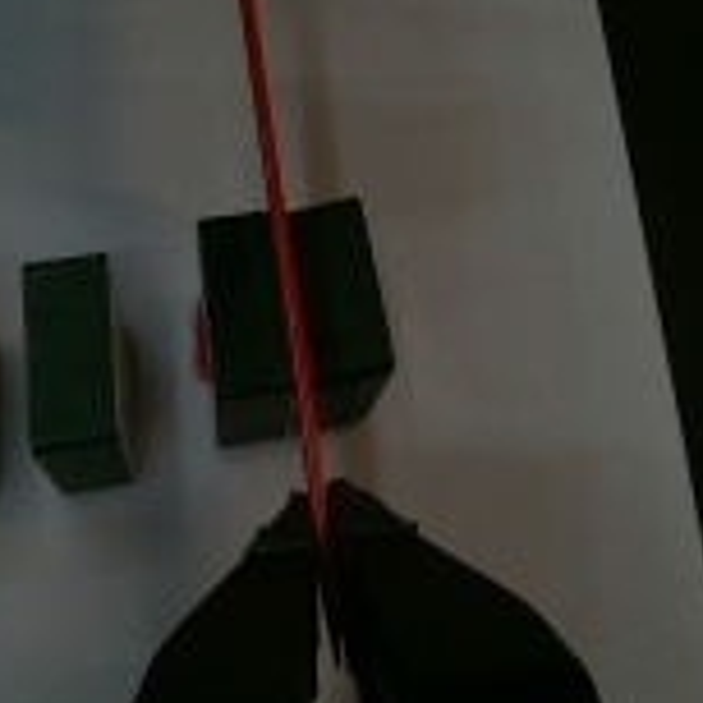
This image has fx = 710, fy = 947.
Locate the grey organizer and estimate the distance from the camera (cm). I can't tell, because I don't see any grey organizer.
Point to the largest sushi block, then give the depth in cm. (346, 310), 17 cm
